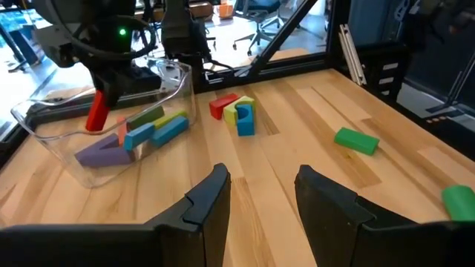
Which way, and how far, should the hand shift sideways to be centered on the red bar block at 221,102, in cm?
Something like 4.8 centimetres to the left.

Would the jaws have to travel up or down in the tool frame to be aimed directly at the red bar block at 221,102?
It's down.

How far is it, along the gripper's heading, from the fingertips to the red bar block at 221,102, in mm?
377 millimetres forward.

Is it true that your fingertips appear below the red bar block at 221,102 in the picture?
Yes.

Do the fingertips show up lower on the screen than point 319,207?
No.

